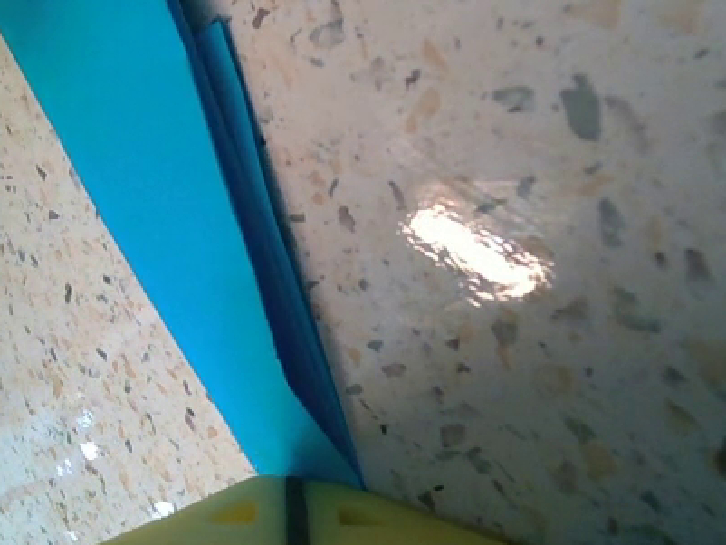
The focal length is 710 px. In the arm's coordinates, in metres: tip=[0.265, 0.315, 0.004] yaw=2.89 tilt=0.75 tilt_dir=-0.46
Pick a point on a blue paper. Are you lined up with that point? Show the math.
Blue paper: pixel (89, 24)
Where the gripper would land if it went straight down: (308, 507)
Error right in the picture ≈ -0.038 m
Error up in the picture ≈ 0.061 m
Picture right, in the arm's axes = (cos(yaw), sin(yaw)) = (cos(2.89), sin(2.89)) = (-0.969, 0.249)
Picture up, in the arm's axes = (-sin(yaw), cos(yaw)) = (-0.249, -0.969)
Move = error right × picture right + error up × picture up = -0.038 × (-0.969, 0.249) + 0.061 × (-0.249, -0.969) = (0.022, -0.069) m
New position = tip + move = (0.265, 0.315) + (0.022, -0.069) = (0.287, 0.246) m
Length of the move = √(0.022² + (-0.069)²) = 0.072 m
Lined up (within 0.02 m)? 0.072 ≥ 0.02, so no
